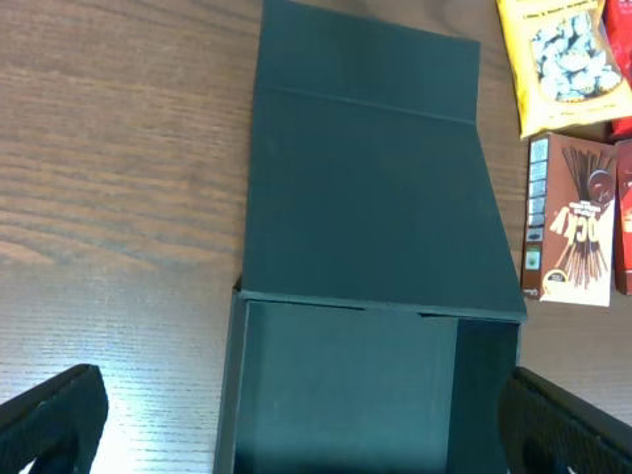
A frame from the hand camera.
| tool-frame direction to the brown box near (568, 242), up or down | down |
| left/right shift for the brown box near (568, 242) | 236 mm to the right |
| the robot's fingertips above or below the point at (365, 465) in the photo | above |
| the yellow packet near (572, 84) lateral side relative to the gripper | right |
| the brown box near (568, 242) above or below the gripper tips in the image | above |
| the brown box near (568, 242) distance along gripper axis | 261 mm |
